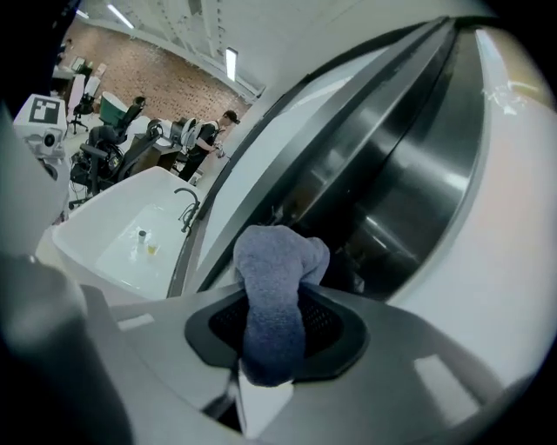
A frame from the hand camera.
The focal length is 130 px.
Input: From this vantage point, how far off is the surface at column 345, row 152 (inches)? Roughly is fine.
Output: 4 inches or so.
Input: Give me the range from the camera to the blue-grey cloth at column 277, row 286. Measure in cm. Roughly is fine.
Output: Depth: 8 centimetres.
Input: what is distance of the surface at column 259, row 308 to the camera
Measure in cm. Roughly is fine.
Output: Roughly 7 centimetres from the viewpoint.
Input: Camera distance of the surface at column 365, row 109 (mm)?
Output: The depth is 91 millimetres.
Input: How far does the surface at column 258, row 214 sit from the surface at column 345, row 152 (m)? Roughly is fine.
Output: Just about 0.11 metres.
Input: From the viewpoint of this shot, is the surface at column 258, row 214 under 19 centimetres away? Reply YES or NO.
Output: YES
